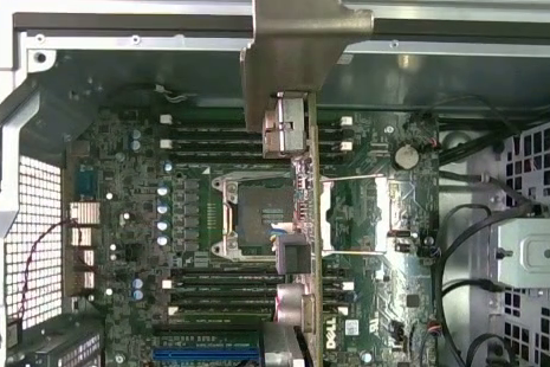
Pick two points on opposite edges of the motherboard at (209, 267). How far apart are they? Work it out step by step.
Physical size ~ 29.7 cm
Edges: (73, 267), (429, 268)
Size in pixels = sqrt((429 - 73)**2 + (268 - 267)**2) = 356 px
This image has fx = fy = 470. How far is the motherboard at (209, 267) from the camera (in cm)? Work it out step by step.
Distance = focal length * physical size / size in pixels = 470 * 29.7 / 356 = 39.2 cm
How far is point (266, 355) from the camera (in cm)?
12.5
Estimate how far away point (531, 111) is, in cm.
38.7
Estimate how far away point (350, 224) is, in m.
0.394
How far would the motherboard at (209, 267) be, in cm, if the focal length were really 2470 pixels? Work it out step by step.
Distance = focal length * physical size / size in pixels = 2470 * 29.7 / 356 = 206.1 cm
